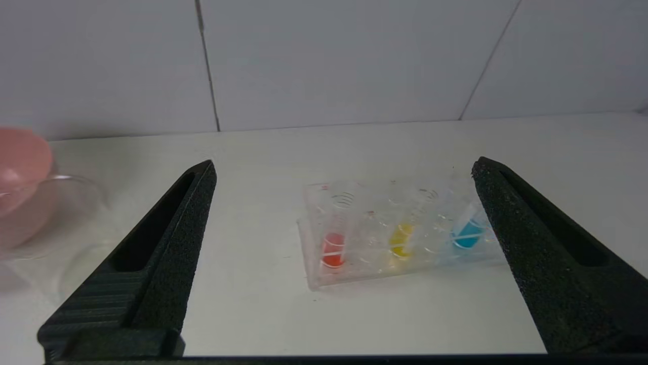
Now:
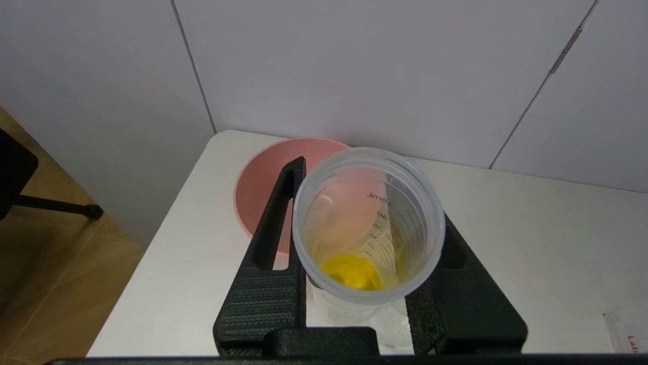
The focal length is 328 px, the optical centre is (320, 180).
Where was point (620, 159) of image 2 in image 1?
[306, 100]
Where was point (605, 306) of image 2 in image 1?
[301, 218]
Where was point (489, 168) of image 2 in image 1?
[218, 131]
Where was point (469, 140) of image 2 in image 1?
[180, 106]
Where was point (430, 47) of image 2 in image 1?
[74, 16]
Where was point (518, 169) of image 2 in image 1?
[240, 126]
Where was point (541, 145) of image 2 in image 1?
[241, 98]
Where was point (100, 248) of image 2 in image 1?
out of view
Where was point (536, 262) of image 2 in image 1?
[250, 198]
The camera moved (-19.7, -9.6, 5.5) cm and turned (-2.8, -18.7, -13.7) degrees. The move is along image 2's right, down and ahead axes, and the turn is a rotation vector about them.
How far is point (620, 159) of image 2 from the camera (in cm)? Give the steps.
In image 1: (306, 100)
Lens distortion: small
Without the rotation = (306, 100) rotated by (2.8, 18.7, 13.7) degrees = (438, 91)
Shift in x = 438 − 620 = -182 px
Pixels from centre = 438 − 320 = 118 px
Depth = (focal length × move right − pixels from centre × move ahead) / shift = (328 × (-19.7) − 118 × 5.5) / (-182) = (-6461.6 − 649) / (-182) = -7110.6 / (-182) = 39.1 cm
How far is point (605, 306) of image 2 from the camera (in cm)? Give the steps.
In image 1: (301, 218)
Lens distortion: small
Without the rotation = (301, 218) rotated by (2.8, 18.7, 13.7) degrees = (402, 210)
Shift in x = 402 − 605 = -203 px
Pixels from centre = 402 − 320 = 82 px
Depth = (focal length × move right − pixels from centre × move ahead) / shift = (328 × (-19.7) − 82 × 5.5) / (-203) = (-6461.6 − 451) / (-203) = -6912.6 / (-203) = 34.1 cm
